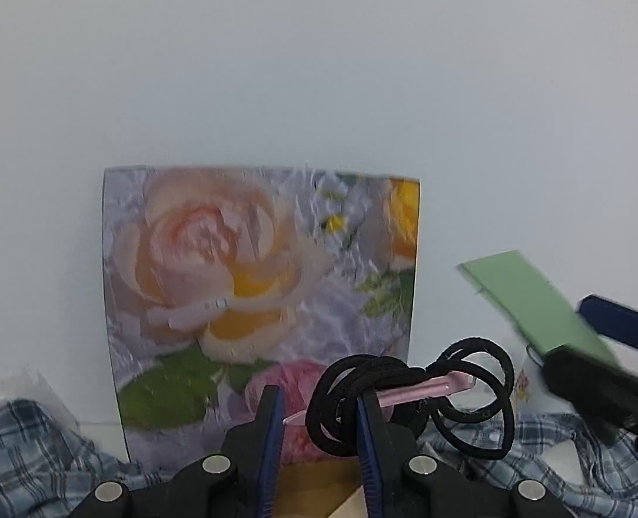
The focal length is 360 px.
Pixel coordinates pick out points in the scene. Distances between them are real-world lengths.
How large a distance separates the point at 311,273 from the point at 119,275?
0.174 meters

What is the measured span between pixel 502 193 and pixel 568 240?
0.635 feet

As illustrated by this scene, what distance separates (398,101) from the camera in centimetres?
34.5

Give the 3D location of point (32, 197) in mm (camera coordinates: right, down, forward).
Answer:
(-270, -68, 261)

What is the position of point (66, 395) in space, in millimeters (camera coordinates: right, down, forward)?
(-295, 149, 323)

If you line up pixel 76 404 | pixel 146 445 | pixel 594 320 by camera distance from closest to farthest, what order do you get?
pixel 594 320, pixel 146 445, pixel 76 404

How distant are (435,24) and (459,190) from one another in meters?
0.199

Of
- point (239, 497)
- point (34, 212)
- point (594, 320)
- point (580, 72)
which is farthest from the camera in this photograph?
point (580, 72)

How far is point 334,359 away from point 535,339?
0.247 metres

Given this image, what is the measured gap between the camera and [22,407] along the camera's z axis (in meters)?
0.247

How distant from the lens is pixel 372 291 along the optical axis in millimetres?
344

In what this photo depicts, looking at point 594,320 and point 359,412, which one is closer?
point 359,412

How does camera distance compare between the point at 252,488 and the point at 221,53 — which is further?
the point at 221,53

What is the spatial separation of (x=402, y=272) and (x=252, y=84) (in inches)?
9.04

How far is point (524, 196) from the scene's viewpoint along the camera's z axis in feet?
1.425

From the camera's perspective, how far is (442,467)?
0.069 meters

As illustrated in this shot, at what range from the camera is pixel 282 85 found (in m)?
0.308

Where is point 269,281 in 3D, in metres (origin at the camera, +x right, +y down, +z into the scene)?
(-0.043, 0.019, 0.318)

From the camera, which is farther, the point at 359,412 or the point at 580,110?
the point at 580,110

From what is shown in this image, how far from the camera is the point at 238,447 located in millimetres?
80

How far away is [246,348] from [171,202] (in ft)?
0.482

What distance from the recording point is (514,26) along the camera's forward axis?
35.3 centimetres

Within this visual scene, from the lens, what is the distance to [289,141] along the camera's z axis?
1.072ft
